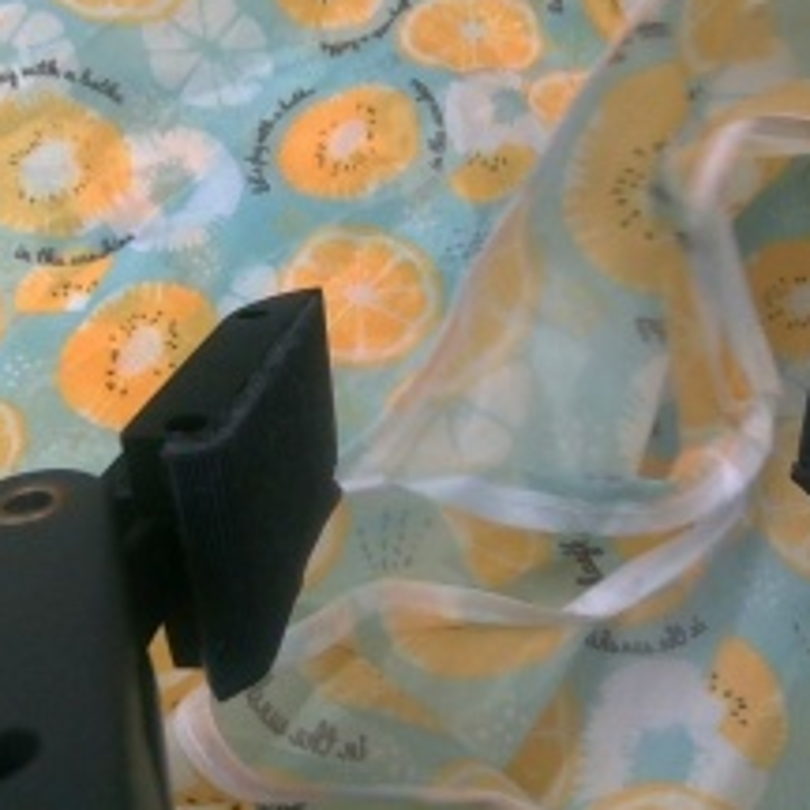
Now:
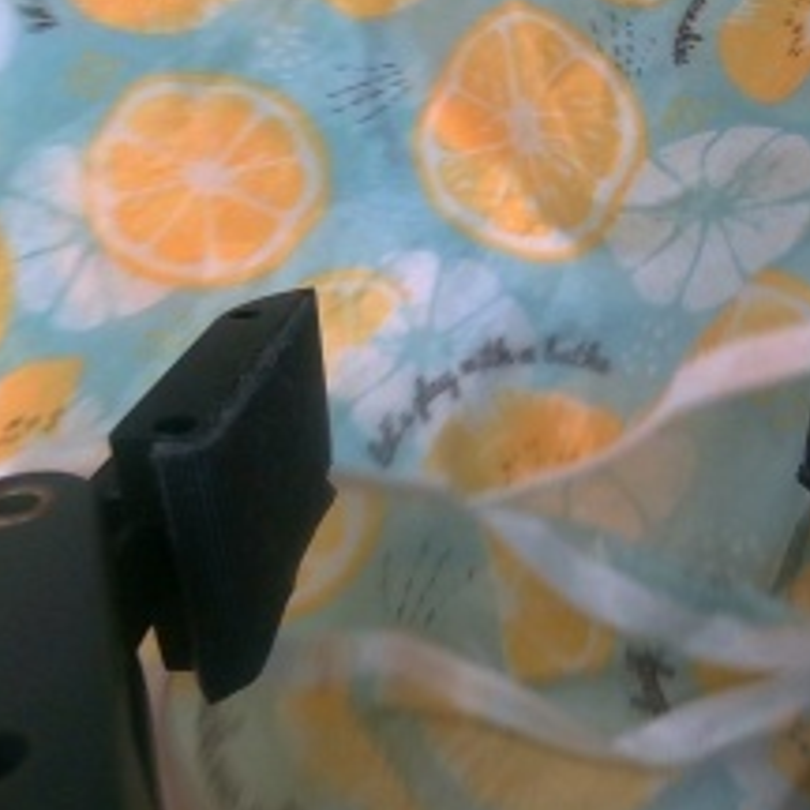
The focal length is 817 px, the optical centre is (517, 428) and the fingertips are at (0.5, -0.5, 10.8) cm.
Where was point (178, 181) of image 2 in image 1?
[341, 296]
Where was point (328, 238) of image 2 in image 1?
[438, 340]
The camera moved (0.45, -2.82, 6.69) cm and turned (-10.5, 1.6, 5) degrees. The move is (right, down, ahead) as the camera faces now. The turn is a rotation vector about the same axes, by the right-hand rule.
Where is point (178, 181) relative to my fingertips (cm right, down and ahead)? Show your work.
In image 1: (341, 296)
Lens distortion: small
Without the rotation = (341, 296) rotated by (10.5, -1.6, -5) degrees = (290, 153)
Disparity in x = 290 - 178 = 112 px
Pixels from centre = 290 - 517 = -227 px
Depth = (focal length * move right - pixels from centre * move ahead) / disparity = (817 * 0.45 - (-227) * 6.69) / 112 = (367.65 - (-1518.63)) / 112 = 1886.28 / 112 = 16.8 cm
Right of the camera = (x - centre x) * depth / focal length = (178 - 517) * 16.8 / 817 = -7.0 cm
Down from the camera = (y - centre y) * depth / focal length = (181 - 428) * 16.8 / 817 = -5.1 cm
Offset = (right, down, depth) - fingertips = (-7.0, -5.1, 16.8) - (0.5, -0.5, 10.8) = (-7.5, -4.6, 6.0) cm
Between the fingers? no
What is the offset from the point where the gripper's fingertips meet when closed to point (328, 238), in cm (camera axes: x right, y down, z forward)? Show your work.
In image 1: (438, 340)
Lens distortion: small
Without the rotation = (438, 340) rotated by (10.5, -1.6, -5) degrees = (397, 192)
Disparity in x = 397 - 328 = 69 px
Pixels from centre = 397 - 517 = -120 px
Depth = (focal length * move right - pixels from centre * move ahead) / disparity = (817 * 0.45 - (-120) * 6.69) / 69 = (367.65 - (-802.8)) / 69 = 1170.45 / 69 = 17.0 cm
Right of the camera = (x - centre x) * depth / focal length = (328 - 517) * 17.0 / 817 = -3.9 cm
Down from the camera = (y - centre y) * depth / focal length = (238 - 428) * 17.0 / 817 = -4.0 cm
Offset = (right, down, depth) - fingertips = (-3.9, -4.0, 17.0) - (0.5, -0.5, 10.8) = (-4.4, -3.5, 6.2) cm
Between the fingers? no
